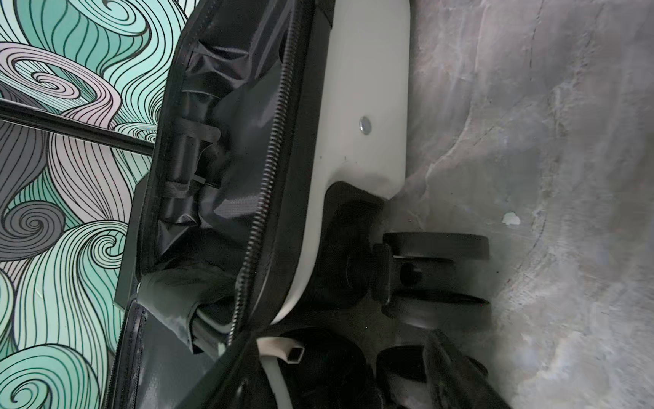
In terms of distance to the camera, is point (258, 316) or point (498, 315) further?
point (498, 315)

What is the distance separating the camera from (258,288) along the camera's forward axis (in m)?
0.11

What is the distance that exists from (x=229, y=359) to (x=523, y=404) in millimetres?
147

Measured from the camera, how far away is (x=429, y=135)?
18.8 centimetres

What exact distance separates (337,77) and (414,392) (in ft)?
0.47

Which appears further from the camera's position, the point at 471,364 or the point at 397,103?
the point at 397,103

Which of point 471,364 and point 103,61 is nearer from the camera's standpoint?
point 471,364

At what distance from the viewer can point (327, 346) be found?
0.16 meters

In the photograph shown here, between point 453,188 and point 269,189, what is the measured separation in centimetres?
12.5

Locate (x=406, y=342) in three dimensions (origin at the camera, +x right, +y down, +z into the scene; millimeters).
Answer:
(54, 87, 174)

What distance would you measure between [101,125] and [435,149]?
82.0 centimetres

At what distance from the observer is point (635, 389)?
0.11 m

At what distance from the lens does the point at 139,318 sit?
342mm

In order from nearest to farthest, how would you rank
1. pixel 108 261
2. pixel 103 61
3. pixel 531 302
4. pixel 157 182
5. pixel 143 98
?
pixel 531 302
pixel 157 182
pixel 103 61
pixel 143 98
pixel 108 261

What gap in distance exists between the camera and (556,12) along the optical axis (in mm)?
145

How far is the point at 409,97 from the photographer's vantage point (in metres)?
0.20

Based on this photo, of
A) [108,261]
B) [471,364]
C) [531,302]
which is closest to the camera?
[471,364]

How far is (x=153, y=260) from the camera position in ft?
1.15

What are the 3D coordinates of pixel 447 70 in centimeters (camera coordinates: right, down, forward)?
(8.9, -9.3, 18.6)

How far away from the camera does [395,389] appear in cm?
12.0

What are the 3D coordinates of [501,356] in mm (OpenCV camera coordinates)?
(95, 77, 139)

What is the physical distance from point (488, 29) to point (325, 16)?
12.3cm

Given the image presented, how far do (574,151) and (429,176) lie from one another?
0.08 metres
